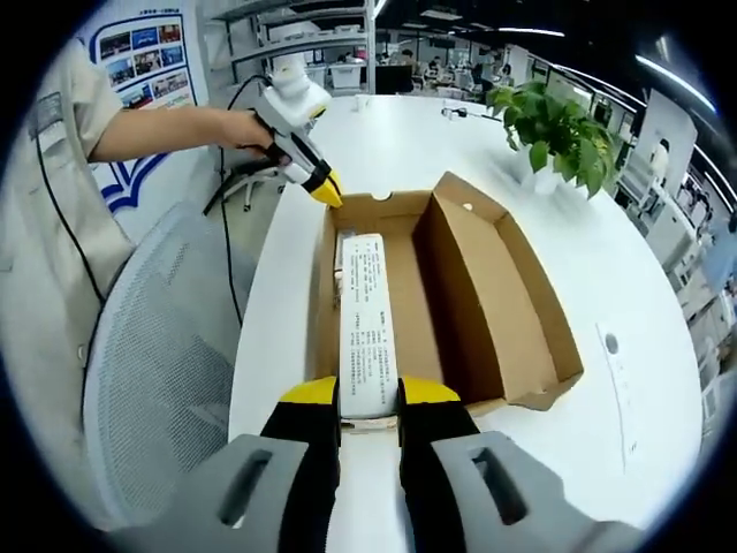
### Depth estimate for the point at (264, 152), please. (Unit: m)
~0.259 m

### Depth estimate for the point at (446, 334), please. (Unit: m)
~0.283 m

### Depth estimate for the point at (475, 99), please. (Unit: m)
~3.654 m

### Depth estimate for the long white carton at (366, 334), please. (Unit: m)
~0.120 m

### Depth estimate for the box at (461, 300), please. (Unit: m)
~0.256 m

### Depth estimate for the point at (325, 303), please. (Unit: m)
~0.248 m

